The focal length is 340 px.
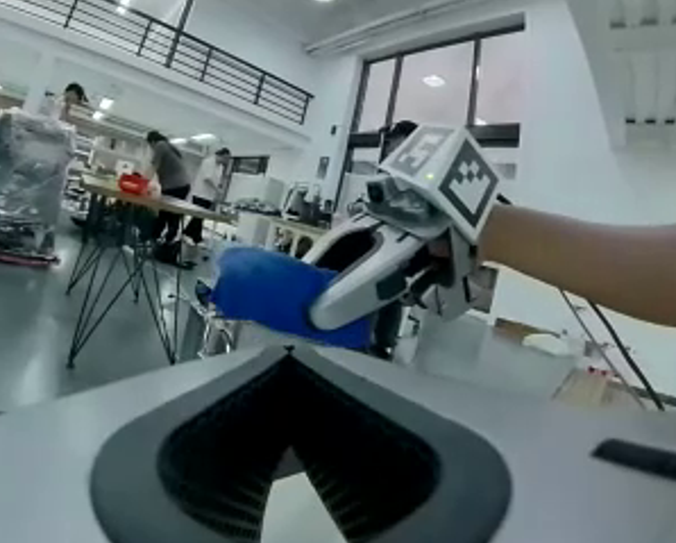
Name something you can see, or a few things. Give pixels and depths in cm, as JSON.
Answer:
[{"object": "cloth", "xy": [262, 289], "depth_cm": 24.3}]

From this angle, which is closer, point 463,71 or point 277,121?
point 463,71

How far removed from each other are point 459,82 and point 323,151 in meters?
3.00

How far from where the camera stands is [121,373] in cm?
130.8

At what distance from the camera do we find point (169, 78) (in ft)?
15.40

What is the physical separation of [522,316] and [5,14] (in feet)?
27.45

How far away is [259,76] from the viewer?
6.04 metres

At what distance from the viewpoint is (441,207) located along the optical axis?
0.811 ft

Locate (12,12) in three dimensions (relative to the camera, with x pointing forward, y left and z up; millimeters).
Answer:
(2655, 4738, 3503)

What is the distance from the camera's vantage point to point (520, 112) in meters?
4.40

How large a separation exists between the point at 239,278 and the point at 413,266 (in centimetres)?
13.4

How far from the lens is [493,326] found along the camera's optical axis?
444.9cm

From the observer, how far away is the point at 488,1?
414.1cm

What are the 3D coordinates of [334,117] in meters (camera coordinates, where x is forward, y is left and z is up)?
(6.545, 0.016, 3.149)

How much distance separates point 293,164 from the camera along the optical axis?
7.32 m

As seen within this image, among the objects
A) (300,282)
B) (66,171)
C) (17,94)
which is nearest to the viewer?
(300,282)

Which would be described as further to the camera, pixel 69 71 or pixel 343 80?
pixel 343 80

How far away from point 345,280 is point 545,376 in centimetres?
324.2
